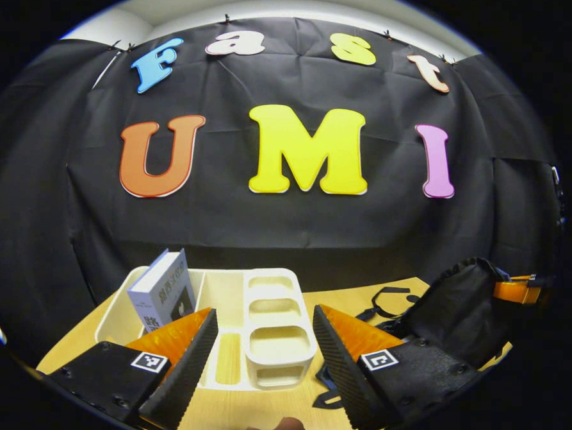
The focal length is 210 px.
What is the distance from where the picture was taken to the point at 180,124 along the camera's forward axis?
0.496 m

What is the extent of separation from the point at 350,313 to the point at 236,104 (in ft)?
2.447

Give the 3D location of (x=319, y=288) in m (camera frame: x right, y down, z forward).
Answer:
(0.111, 0.264, 0.607)

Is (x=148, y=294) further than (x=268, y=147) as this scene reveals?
No

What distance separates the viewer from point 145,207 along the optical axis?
0.500 metres

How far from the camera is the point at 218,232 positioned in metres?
0.541

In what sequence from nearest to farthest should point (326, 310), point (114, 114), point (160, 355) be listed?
point (160, 355)
point (326, 310)
point (114, 114)

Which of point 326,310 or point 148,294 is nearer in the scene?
point 326,310

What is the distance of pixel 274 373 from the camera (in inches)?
7.75

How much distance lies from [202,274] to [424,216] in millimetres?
674

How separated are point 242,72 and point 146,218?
0.607 meters

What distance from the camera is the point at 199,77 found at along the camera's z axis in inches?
18.97

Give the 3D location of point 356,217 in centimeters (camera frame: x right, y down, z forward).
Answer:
(20.8, 0.8, 57.2)

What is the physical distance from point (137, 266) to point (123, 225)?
161 millimetres

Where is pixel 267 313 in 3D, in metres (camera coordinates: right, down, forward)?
(-0.027, 0.182, 0.296)

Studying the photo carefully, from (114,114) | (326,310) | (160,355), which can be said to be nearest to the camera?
(160,355)

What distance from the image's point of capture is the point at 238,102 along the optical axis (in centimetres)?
51.1

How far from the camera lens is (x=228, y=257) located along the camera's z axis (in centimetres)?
54.7

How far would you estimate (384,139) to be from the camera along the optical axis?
54.6 cm

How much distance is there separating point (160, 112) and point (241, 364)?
789 mm

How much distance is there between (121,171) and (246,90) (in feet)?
1.590

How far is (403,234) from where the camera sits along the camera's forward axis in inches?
22.94

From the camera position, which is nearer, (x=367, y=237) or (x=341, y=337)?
(x=341, y=337)
